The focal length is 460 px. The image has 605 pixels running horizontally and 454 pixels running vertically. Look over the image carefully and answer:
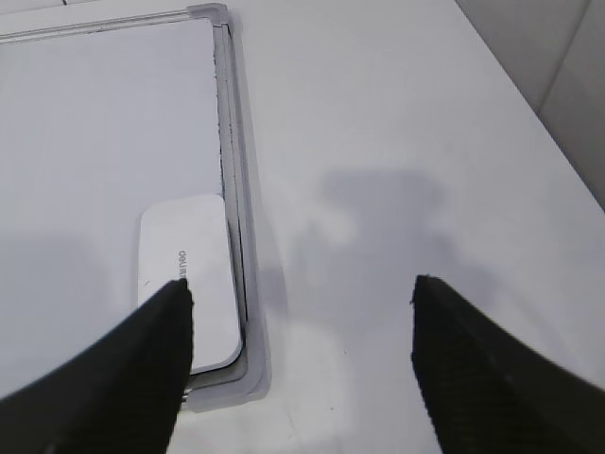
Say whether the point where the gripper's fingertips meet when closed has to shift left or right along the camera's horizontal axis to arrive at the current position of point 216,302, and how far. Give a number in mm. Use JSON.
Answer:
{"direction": "left", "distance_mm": 53}

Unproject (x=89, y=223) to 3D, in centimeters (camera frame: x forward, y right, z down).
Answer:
(36.5, -16.8, 1.1)

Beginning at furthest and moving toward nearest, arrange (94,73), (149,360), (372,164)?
(94,73)
(372,164)
(149,360)

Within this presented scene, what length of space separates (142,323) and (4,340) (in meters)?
0.280

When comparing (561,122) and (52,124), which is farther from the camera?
(561,122)

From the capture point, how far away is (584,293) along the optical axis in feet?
1.047

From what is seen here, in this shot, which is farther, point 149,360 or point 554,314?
point 554,314

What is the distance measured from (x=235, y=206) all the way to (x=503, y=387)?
303 mm

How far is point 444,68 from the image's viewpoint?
46.9cm

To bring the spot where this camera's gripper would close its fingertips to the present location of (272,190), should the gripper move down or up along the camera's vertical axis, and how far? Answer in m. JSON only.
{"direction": "up", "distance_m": 0.041}

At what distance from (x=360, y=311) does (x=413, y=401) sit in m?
0.064

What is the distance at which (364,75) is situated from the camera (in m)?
0.468

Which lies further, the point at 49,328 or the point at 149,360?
the point at 49,328

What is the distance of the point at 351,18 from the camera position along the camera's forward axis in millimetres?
528

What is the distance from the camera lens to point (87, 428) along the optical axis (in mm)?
64

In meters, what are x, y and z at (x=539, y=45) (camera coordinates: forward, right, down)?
(0.505, 0.253, -0.177)

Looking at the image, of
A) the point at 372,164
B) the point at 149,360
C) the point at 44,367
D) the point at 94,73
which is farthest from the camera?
the point at 94,73

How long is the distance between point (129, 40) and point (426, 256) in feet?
1.308

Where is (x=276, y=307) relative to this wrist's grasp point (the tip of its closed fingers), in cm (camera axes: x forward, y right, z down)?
(19.9, -1.8, 4.2)

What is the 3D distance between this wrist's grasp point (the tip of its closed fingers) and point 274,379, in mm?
190

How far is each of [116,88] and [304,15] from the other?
22.5cm

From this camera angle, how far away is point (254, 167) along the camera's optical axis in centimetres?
39.8

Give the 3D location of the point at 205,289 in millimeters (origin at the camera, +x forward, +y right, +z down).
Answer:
(294, -63, 51)

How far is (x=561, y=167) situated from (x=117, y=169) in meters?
0.371

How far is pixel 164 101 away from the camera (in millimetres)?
449

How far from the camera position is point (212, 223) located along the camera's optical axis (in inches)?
13.47

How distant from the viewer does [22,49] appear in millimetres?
512
